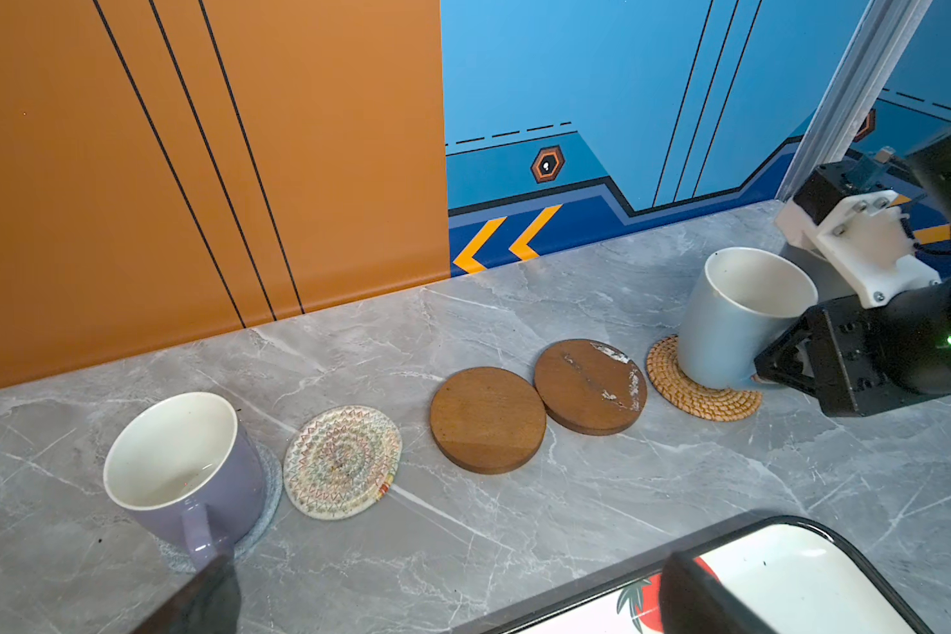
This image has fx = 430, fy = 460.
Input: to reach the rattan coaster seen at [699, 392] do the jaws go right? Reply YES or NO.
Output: YES.
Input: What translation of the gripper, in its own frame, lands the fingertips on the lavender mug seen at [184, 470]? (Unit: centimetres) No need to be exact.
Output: The TCP reaches the lavender mug seen at [184, 470] after a tool-frame translation of 22 cm to the left, 17 cm down and 21 cm forward.
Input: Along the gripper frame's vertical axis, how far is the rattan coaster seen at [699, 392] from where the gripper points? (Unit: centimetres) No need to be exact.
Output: It's 15 cm down in the gripper's frame.
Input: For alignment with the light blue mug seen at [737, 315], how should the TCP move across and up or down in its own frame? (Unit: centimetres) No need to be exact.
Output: It's 23 cm to the right and 5 cm down.
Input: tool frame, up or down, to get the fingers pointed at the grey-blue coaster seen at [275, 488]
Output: You'd move down.
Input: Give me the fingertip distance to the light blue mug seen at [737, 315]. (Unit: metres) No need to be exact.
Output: Roughly 0.34 m.
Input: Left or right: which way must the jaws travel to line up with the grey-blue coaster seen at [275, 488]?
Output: Left!
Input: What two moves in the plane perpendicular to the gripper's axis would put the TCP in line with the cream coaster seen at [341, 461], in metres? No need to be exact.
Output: The sideways and vertical offset from the gripper's axis to the cream coaster seen at [341, 461] is 0.09 m to the left and 0.18 m down.
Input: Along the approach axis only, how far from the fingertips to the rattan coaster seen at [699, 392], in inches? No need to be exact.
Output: Still 11 in.
